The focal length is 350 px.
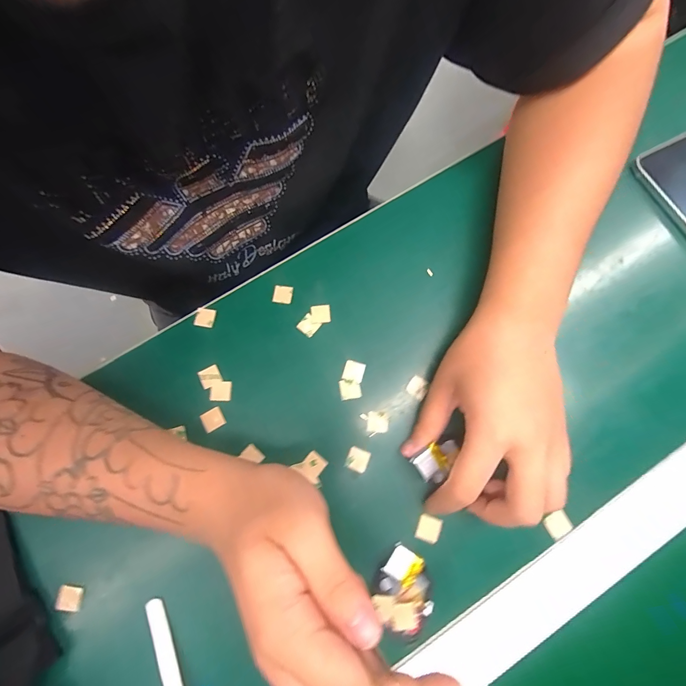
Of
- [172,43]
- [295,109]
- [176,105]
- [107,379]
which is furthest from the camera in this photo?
[107,379]

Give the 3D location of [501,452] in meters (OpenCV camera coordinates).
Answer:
(0.094, 0.065, 0.208)

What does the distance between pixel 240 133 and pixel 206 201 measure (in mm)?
63

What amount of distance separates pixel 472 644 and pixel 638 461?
0.591 feet

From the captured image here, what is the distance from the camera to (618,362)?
28.3cm

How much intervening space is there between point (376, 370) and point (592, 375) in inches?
6.86

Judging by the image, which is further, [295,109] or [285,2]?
[295,109]

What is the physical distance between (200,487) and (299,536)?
0.069 meters

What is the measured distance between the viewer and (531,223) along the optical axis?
250 mm

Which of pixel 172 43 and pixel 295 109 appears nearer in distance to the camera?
pixel 172 43

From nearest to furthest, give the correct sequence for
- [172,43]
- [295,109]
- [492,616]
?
[172,43]
[295,109]
[492,616]

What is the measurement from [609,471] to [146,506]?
322mm

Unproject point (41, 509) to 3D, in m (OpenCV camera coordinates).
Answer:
(-0.179, 0.099, 0.207)

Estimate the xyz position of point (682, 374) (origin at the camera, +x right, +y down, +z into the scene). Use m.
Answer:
(0.275, 0.025, 0.283)

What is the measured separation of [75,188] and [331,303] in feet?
0.585

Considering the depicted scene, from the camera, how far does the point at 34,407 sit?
0.213m

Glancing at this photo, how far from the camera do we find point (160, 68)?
150 mm

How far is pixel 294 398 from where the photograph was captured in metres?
0.278

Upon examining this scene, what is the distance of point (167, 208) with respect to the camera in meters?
0.234

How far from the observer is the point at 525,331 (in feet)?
0.781

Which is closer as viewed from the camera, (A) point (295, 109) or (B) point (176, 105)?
(B) point (176, 105)

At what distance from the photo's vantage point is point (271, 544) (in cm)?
16.4

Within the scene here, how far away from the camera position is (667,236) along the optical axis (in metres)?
0.310
